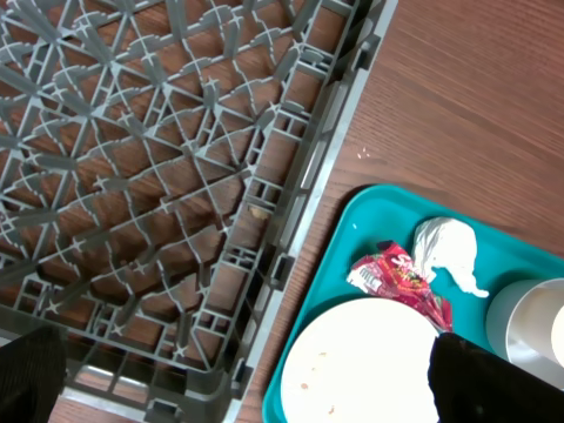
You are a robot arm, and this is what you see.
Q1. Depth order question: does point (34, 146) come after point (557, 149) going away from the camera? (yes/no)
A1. No

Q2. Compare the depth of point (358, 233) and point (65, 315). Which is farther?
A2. Point (358, 233)

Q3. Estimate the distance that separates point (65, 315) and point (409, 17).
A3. 47.4 cm

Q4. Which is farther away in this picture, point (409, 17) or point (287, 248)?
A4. Point (409, 17)

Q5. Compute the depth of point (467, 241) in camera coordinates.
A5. 41.9 cm

